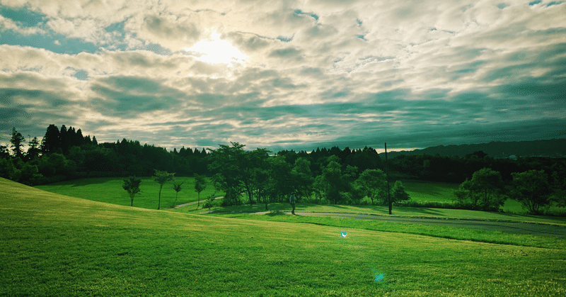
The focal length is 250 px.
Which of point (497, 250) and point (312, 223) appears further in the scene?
point (312, 223)

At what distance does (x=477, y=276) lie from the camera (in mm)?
7957

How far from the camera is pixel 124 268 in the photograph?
22.9ft

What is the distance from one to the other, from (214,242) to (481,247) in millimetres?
13355

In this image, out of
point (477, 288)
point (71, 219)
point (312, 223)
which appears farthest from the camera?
point (312, 223)

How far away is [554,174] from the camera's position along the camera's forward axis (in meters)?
47.7

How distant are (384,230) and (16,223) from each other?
22.1 meters

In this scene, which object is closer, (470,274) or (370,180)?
(470,274)

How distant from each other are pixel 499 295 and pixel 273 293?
604cm

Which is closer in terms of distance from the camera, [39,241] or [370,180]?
[39,241]

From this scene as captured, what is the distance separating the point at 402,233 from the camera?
719 inches

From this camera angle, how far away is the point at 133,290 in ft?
19.5

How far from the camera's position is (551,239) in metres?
16.0

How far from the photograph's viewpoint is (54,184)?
7906 cm

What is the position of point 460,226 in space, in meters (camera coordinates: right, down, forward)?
(16.41, 7.18, 22.62)

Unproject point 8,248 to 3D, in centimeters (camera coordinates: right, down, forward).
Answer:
(-829, 301, 741)

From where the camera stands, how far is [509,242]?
15.2 m

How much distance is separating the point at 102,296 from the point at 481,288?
9.88m

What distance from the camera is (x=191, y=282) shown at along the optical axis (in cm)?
659

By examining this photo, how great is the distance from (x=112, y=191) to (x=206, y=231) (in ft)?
248

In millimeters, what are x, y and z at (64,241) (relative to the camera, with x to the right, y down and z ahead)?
(-7458, 3167, 8383)

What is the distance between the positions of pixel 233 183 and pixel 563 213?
60991mm

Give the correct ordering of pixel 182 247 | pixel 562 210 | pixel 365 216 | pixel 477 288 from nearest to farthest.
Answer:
pixel 477 288 → pixel 182 247 → pixel 365 216 → pixel 562 210
